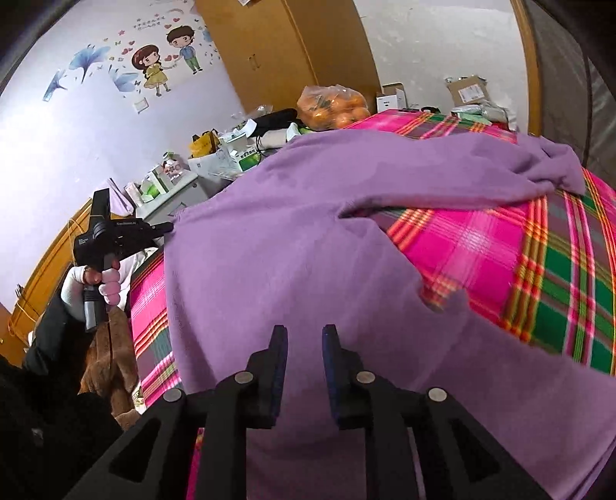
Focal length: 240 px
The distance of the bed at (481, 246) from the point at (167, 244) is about 417 mm.
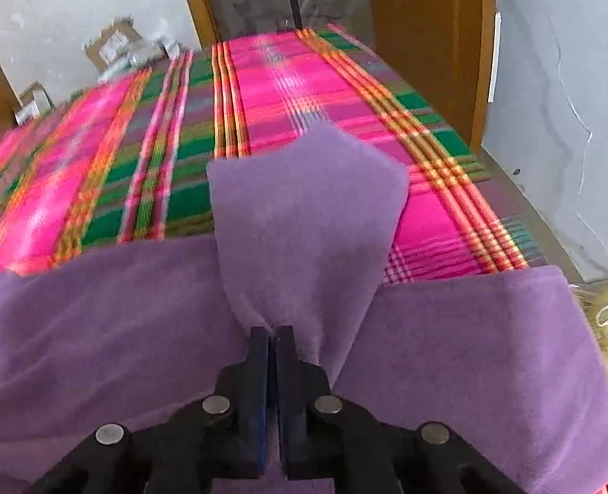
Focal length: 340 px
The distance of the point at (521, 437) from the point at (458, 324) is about 63 mm.
